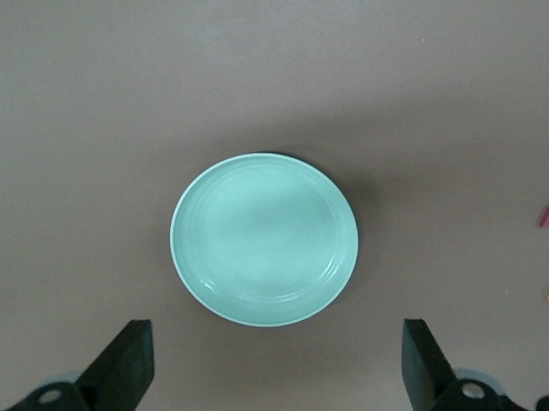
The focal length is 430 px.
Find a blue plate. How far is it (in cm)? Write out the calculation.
Position in the image: (266, 240)
Edge pixels: (170, 239), (357, 239)
Size in pixels = 357 - 170 = 187 px
Physical size ≈ 19.6 cm
Distance from the camera = focal length · physical size / size in pixels = 430 · 19.6 / 187 = 45.1 cm
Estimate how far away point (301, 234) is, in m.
0.47
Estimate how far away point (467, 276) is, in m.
0.49
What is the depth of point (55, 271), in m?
0.48
